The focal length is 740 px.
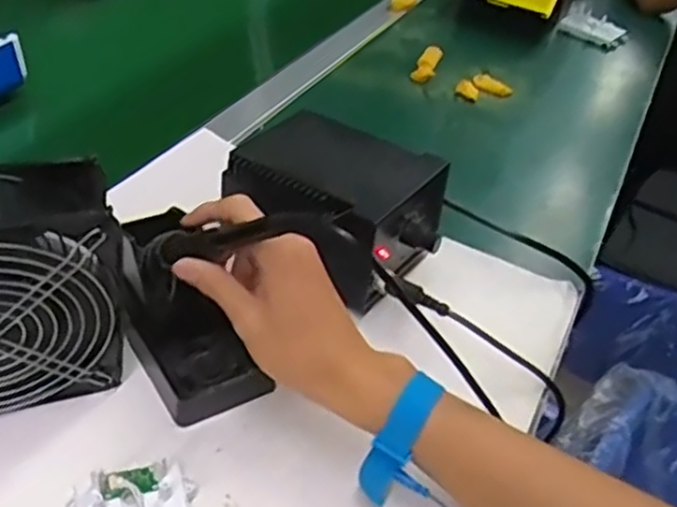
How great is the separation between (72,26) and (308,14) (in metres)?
0.728

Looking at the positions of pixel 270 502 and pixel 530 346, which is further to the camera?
pixel 530 346

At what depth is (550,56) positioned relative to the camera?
1.031 metres

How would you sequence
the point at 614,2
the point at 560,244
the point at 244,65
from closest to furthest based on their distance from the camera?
the point at 560,244 < the point at 614,2 < the point at 244,65

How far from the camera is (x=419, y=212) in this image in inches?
22.31

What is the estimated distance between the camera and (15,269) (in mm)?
372

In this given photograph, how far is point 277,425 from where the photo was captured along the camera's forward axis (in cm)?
47.3

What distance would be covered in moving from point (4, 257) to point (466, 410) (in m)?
0.265

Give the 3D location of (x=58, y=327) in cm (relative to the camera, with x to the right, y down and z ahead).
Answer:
(-15.7, 4.2, 40.9)

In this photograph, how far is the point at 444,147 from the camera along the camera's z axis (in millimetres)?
865

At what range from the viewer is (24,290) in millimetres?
380

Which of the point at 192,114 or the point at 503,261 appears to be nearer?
the point at 503,261

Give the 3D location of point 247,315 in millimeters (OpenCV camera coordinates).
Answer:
(-53, 36, 429)

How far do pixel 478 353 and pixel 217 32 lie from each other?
132.9 cm

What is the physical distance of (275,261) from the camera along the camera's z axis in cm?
42.1

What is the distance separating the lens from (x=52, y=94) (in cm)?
142.4

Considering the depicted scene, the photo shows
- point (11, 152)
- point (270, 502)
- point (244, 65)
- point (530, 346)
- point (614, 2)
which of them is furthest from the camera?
point (244, 65)

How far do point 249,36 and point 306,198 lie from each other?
1.225 m

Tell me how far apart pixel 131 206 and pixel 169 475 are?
371 millimetres

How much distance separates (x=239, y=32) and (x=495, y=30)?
806 millimetres

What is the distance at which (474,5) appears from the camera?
101.2 cm

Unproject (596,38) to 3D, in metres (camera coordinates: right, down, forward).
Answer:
(0.356, -0.297, 1.024)
